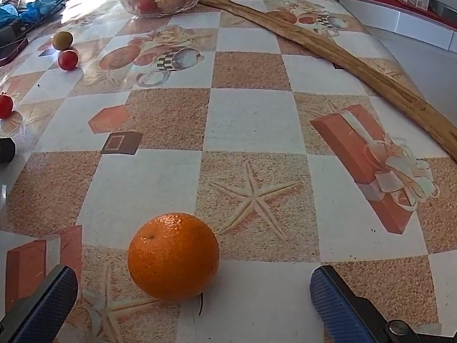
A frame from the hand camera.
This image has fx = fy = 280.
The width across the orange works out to 3.3 cm.
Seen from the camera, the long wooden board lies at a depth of 18.4 cm.
